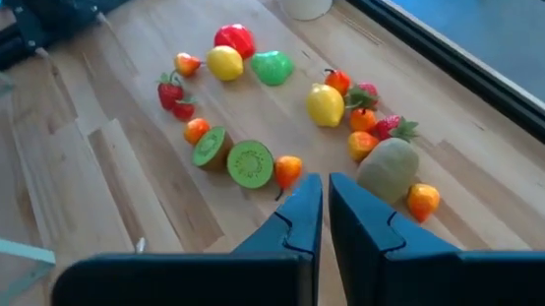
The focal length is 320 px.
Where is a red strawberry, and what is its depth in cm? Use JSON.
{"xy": [170, 89], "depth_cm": 40.4}
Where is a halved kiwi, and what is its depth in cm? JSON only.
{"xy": [249, 159], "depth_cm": 33.2}
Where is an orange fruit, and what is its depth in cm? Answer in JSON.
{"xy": [197, 127], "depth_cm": 37.3}
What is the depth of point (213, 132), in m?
0.359
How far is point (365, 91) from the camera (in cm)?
35.4
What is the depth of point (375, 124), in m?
0.347
